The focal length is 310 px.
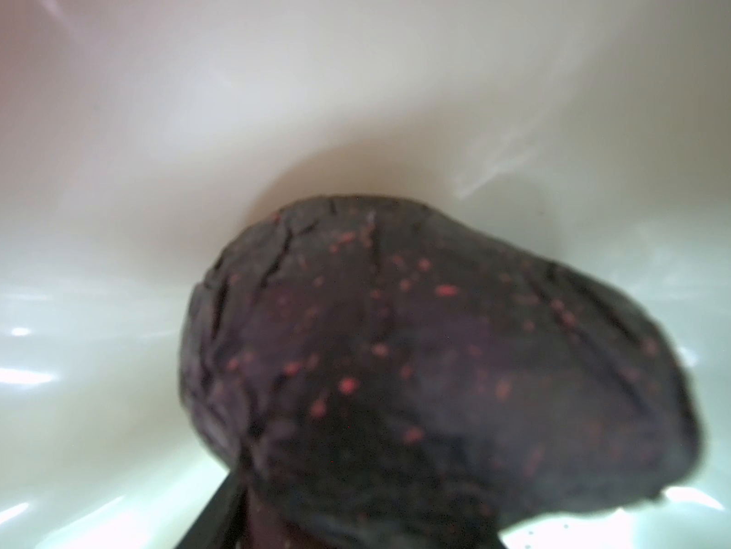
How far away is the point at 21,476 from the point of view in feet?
0.219

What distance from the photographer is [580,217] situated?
0.203 feet

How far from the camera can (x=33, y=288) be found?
55 mm

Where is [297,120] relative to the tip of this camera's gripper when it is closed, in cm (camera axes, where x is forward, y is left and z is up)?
(-4.0, 0.2, 7.9)

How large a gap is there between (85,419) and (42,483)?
2.1cm

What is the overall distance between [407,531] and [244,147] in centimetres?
6.4

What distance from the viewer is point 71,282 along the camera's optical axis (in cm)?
5.7

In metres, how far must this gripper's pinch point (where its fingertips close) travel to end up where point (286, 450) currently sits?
0.055

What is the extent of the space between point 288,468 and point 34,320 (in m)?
0.062

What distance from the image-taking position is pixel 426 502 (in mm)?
46

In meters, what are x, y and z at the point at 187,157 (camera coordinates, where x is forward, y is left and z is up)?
(0.051, 0.030, 0.019)

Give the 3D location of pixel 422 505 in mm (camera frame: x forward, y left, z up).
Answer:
(46, -9, -33)

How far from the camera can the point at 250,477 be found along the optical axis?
4.7 centimetres

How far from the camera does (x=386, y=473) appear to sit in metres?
0.045

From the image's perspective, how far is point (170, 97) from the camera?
4.6cm

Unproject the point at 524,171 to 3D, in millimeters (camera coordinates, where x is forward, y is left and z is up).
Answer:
(58, -28, 17)

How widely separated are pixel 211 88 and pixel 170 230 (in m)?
0.026

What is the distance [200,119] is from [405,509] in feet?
0.214

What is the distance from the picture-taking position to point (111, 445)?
7.6cm
